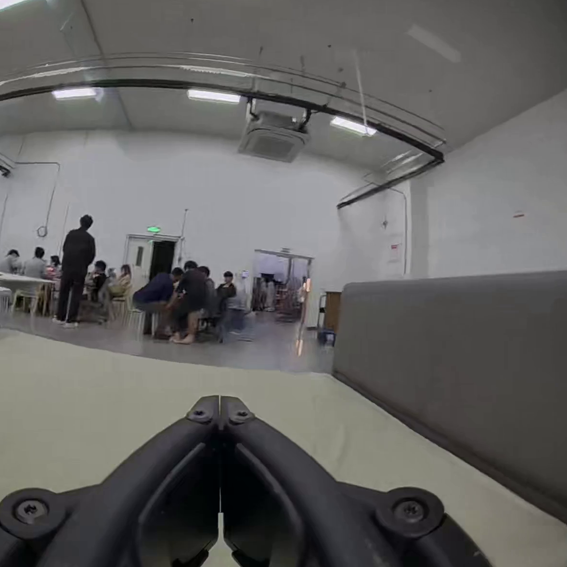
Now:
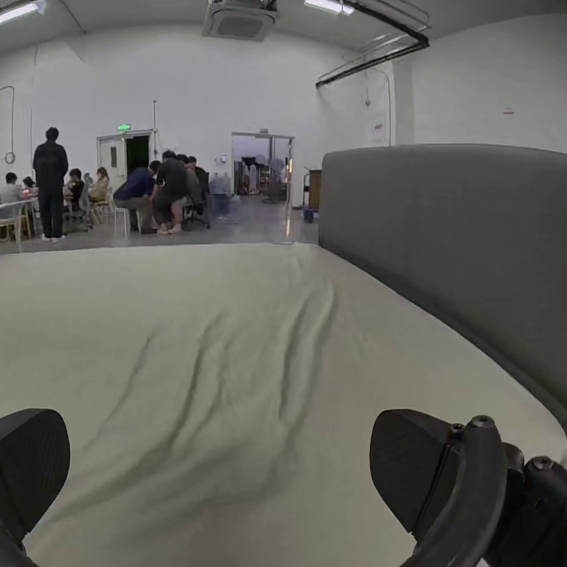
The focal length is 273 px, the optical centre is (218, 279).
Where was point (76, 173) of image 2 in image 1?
[101, 265]
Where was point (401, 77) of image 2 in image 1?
[418, 195]
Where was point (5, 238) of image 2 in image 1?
[19, 308]
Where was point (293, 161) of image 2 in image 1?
[310, 281]
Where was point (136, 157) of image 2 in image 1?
[161, 261]
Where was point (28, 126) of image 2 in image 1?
[65, 206]
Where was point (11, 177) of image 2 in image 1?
[39, 251]
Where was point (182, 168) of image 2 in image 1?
[203, 280]
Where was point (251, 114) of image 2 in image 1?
[275, 232]
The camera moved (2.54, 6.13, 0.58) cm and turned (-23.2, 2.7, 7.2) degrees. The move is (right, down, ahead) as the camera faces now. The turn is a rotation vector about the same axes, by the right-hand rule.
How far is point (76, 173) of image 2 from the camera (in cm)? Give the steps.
In image 1: (101, 265)
Lens distortion: too large to triangulate
Depth ≈ 407.1 cm
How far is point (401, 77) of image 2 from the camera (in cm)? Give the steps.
In image 1: (418, 195)
Lens distortion: too large to triangulate
Depth ≈ 502.8 cm
